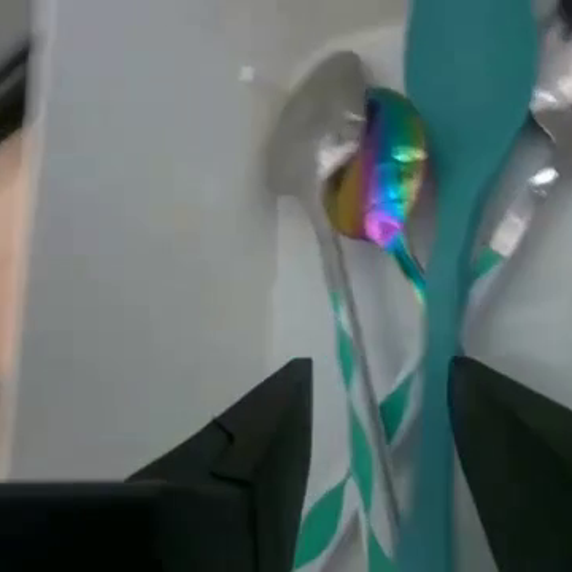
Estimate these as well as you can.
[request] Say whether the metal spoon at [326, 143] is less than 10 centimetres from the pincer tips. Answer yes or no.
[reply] yes
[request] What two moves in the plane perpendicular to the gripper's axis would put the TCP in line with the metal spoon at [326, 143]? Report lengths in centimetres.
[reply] left 1.1 centimetres / up 4.4 centimetres
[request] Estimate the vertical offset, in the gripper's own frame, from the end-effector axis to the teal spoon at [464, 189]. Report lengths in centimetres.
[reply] up 3.5 centimetres
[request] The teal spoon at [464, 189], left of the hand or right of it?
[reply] right
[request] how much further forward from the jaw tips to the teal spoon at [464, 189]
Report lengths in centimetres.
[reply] 2.8 centimetres
